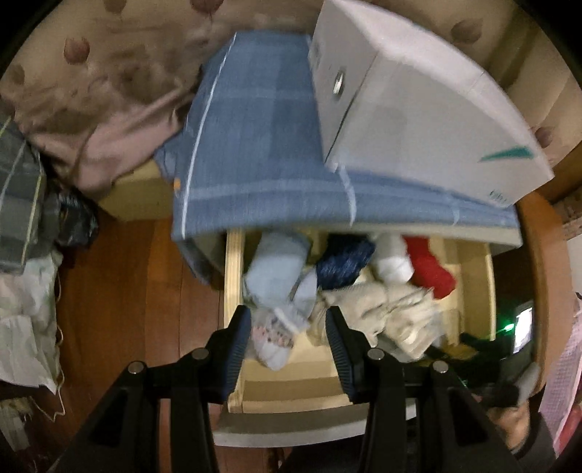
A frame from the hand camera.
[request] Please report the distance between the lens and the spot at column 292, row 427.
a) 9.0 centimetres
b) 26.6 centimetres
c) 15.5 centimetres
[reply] c)
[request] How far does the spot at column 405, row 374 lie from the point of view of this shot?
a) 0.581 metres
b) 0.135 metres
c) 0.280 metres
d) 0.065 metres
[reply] d)
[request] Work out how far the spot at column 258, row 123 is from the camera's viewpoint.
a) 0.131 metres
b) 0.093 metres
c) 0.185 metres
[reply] c)
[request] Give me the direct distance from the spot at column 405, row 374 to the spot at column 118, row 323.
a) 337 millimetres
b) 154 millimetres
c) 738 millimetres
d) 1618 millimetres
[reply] c)
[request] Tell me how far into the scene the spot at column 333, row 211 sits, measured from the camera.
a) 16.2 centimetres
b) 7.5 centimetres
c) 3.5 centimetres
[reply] a)
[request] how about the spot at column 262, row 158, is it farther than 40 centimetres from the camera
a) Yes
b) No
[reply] b)
